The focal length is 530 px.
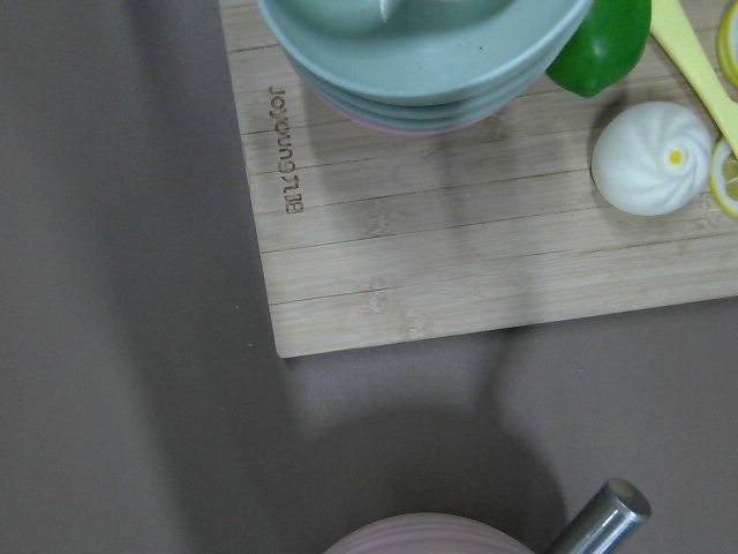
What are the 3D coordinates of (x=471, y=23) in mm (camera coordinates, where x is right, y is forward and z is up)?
(44, 234, 110)

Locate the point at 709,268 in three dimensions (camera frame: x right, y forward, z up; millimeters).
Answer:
(199, 312, 4)

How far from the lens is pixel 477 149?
0.302 m

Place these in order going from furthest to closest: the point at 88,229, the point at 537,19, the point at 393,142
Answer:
the point at 88,229 > the point at 393,142 > the point at 537,19

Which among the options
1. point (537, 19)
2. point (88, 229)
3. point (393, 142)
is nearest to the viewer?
point (537, 19)

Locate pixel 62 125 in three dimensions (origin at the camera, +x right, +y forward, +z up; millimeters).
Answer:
(-183, 316, 89)

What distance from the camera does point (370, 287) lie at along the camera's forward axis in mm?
312

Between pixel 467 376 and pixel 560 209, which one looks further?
pixel 467 376

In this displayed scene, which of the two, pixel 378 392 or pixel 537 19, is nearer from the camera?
pixel 537 19

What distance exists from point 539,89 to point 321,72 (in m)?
0.156

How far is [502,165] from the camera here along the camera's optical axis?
0.304 metres

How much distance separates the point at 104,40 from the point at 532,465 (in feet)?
1.208

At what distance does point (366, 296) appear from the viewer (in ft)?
1.027

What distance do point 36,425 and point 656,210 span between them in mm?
393

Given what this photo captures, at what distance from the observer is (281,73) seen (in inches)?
11.68

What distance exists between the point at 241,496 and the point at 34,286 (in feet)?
0.608

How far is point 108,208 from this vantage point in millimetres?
322

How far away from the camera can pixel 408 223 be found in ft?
1.009

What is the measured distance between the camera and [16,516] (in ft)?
1.143

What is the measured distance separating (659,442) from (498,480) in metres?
0.105

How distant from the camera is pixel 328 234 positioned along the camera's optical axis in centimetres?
30.8

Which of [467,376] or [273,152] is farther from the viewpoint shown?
[467,376]

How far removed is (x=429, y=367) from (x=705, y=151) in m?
0.191
